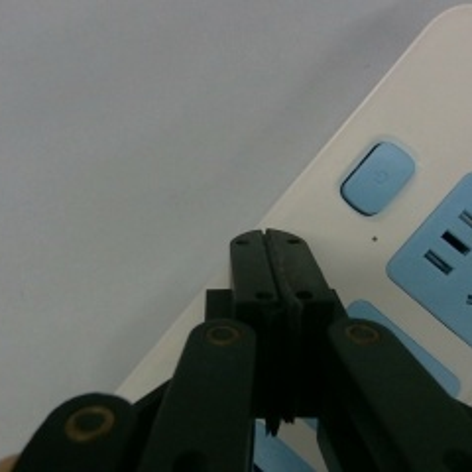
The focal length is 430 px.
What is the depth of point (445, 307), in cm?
10.5
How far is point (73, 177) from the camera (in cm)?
15.0
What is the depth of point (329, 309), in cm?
7.5
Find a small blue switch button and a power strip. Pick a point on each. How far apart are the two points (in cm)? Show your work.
Small blue switch button: pixel (376, 181), depth ≈ 10.6 cm
Power strip: pixel (463, 207), depth ≈ 10.4 cm
Gap in the image plane ≈ 2.2 cm
Depth gap = 10.6 - 10.4 = 0.2 cm
Straight-line distance = √(gap in the image plane² + depth gap²) = √(2.2² + 0.2²) = 2.2 cm
